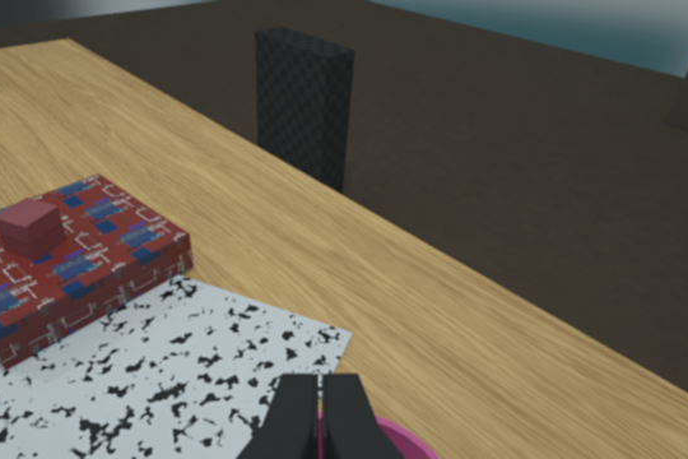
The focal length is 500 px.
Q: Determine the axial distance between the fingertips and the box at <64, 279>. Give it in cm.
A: Approx. 19.8 cm.
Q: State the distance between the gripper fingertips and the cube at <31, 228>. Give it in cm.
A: Approx. 28.4 cm.
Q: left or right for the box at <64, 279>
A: Left.
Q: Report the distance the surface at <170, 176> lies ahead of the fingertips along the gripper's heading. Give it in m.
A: Approx. 0.397 m.
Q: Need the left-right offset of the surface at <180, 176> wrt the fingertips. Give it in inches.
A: 5.8 in left.
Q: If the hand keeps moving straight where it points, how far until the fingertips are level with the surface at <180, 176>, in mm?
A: Approx. 398 mm.
